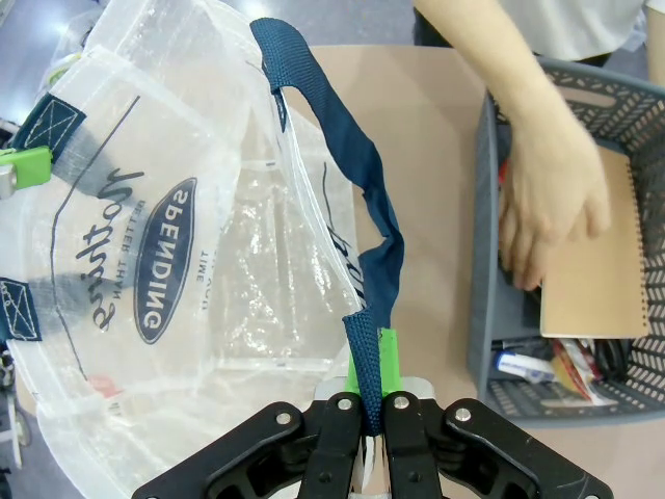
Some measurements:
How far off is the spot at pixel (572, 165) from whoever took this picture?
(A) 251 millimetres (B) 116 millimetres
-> A
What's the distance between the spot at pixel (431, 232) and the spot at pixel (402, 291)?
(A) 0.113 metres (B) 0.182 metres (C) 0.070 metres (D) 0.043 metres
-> C
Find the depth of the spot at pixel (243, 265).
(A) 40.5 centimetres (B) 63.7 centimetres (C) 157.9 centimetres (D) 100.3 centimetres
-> A
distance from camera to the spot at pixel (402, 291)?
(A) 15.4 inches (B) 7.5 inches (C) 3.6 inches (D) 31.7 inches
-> A
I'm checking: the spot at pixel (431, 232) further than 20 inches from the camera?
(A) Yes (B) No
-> B
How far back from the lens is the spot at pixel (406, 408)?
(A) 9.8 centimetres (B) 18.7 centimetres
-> A
